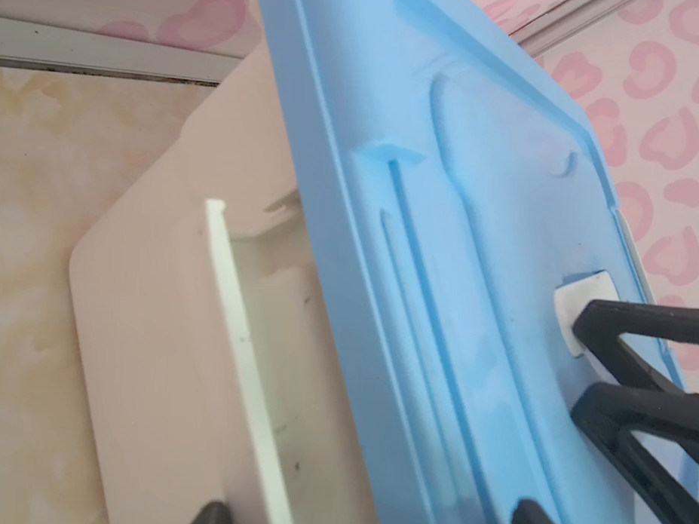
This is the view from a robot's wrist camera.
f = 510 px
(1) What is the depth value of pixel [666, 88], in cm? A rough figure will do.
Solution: Its depth is about 56 centimetres.
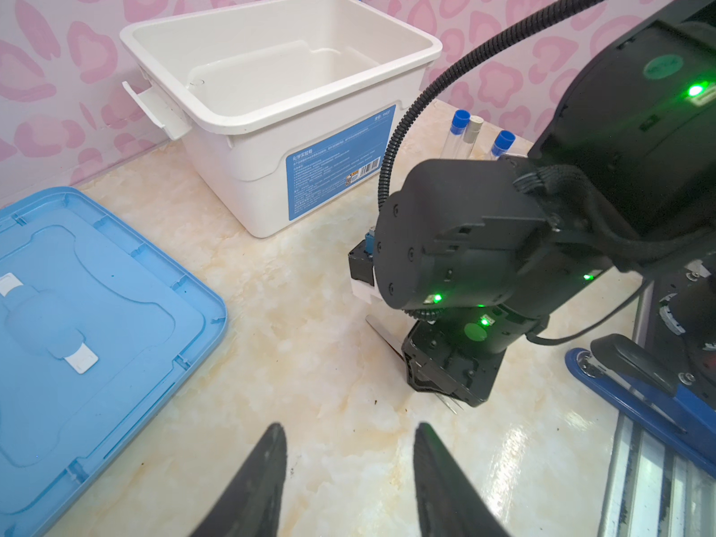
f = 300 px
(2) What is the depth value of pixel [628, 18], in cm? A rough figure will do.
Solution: Its depth is about 49 centimetres.
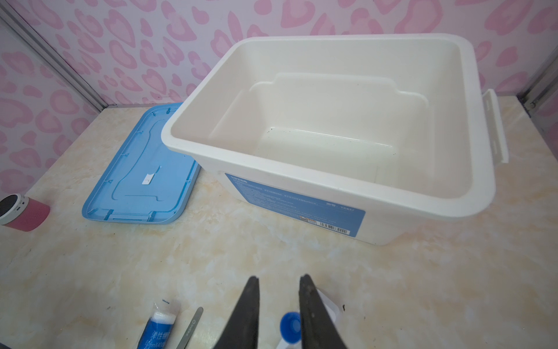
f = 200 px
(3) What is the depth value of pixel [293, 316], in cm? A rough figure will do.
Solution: Its depth is about 13 centimetres.
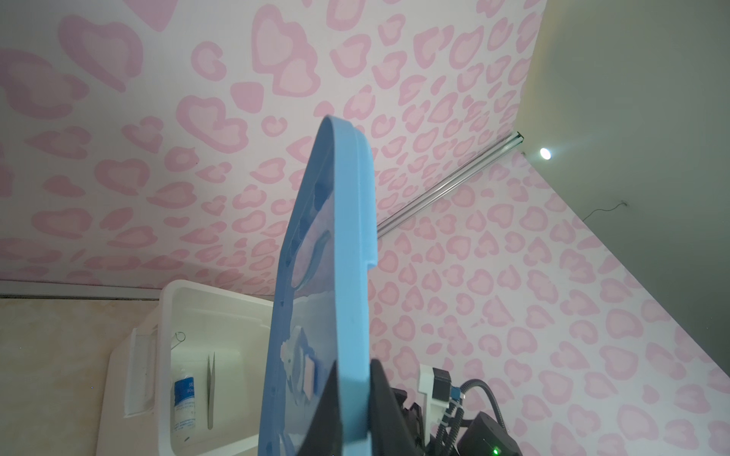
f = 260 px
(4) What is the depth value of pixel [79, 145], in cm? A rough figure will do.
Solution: Its depth is about 30 centimetres.
